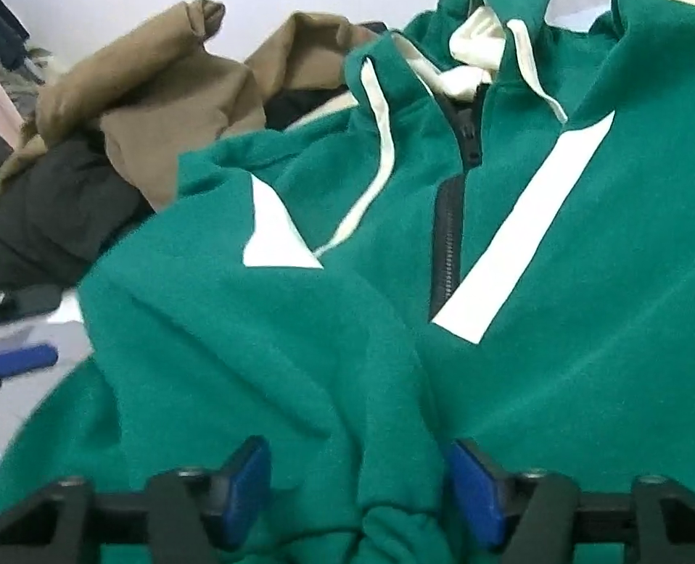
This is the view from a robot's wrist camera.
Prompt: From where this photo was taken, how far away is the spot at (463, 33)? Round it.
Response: 18 in

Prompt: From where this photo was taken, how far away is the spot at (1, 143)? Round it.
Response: 59 in

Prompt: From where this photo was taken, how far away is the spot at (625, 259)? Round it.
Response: 8 in

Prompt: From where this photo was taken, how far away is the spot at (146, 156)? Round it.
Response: 22 in

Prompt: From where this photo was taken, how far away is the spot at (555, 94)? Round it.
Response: 14 in

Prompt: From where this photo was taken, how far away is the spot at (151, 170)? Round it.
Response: 22 in

